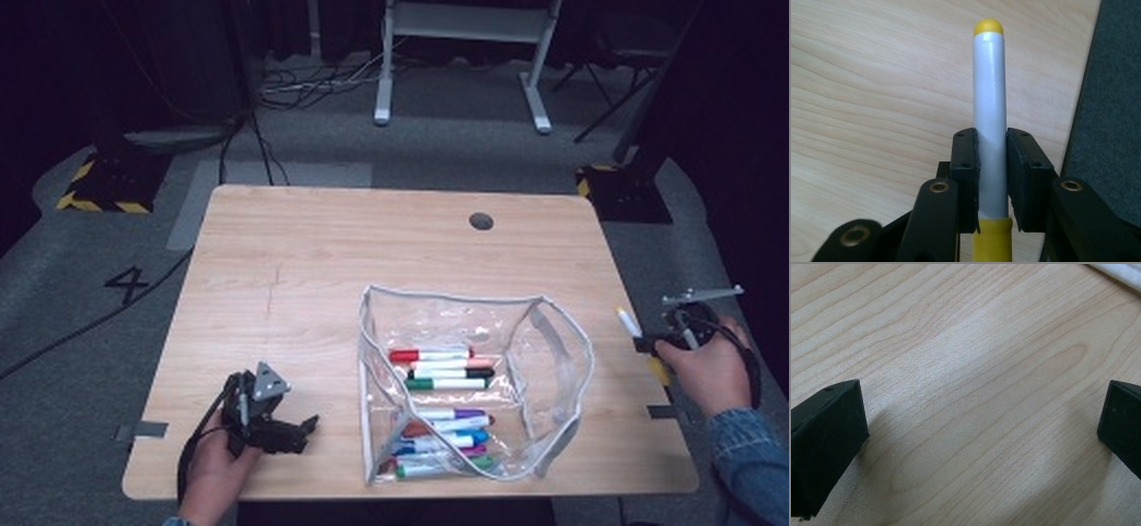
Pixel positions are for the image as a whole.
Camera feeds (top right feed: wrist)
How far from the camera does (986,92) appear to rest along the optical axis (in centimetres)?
10.7

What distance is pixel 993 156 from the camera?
10.2cm

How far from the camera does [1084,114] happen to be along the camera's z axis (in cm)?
84.4

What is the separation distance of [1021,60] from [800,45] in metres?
0.175

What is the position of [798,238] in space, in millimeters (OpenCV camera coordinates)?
(-108, 69, 154)

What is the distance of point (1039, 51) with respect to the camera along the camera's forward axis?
189 millimetres

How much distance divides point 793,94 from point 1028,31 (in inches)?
7.45

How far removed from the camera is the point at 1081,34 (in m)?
0.193

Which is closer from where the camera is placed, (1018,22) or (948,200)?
(948,200)

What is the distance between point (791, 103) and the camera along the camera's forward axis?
0.177 meters

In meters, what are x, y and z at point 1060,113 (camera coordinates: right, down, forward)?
(0.071, -0.013, 0.176)

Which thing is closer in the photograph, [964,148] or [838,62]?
[964,148]

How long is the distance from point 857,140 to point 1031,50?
5.86 inches

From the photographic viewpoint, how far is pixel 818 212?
158 mm

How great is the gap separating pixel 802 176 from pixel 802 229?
0.035 meters

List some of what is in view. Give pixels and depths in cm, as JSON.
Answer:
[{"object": "yellow-capped marker", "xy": [989, 109], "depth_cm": 10.6}]

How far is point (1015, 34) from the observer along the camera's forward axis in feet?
0.633

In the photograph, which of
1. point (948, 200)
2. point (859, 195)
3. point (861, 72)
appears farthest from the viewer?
point (861, 72)
